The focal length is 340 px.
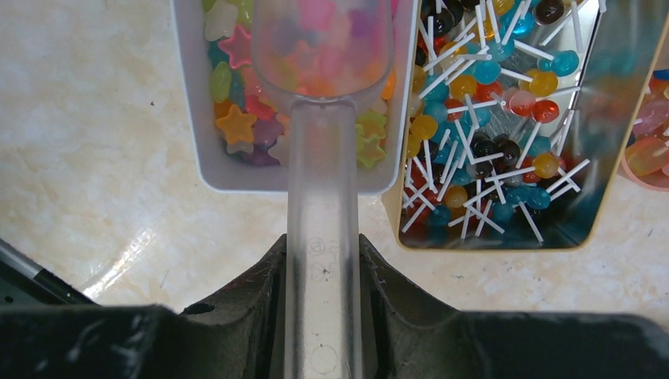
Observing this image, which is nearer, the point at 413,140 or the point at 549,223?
the point at 413,140

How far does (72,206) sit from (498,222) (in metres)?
0.29

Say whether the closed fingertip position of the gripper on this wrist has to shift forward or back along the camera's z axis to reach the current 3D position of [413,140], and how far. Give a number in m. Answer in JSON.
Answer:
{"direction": "forward", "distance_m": 0.044}

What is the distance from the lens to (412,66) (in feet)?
0.51

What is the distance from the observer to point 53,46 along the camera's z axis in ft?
0.65

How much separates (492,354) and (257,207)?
0.22m

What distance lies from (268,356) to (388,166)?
0.12m

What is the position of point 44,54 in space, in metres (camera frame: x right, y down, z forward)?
(-0.171, -0.081, 0.198)

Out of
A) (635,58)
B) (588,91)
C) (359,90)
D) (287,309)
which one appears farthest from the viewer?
(588,91)

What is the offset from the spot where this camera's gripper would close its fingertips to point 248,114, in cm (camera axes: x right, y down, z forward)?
(-4.5, -6.4, 4.4)

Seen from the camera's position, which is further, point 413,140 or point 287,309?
point 413,140

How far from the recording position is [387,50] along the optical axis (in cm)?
14.3

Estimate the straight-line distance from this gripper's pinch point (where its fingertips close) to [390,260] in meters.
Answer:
0.12

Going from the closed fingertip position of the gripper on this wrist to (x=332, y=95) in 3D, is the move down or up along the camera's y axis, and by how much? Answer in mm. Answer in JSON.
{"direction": "up", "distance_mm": 57}

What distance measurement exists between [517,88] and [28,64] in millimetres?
291

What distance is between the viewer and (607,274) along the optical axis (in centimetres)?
26.7

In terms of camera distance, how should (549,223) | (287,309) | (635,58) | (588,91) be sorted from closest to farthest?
1. (287,309)
2. (635,58)
3. (588,91)
4. (549,223)

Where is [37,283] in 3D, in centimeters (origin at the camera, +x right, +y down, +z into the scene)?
(-22.9, 7.0, 25.9)

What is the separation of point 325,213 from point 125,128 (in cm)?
17.3

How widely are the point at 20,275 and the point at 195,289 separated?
130 millimetres

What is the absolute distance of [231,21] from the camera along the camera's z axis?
0.568 feet

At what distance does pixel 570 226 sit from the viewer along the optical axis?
0.679 feet

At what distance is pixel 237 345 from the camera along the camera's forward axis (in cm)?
4.8

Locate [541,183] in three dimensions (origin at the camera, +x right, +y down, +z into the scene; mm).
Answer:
(133, -5, 218)

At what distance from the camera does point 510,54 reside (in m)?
0.19

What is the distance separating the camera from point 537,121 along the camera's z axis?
20.6 centimetres

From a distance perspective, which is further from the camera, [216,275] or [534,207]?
[216,275]
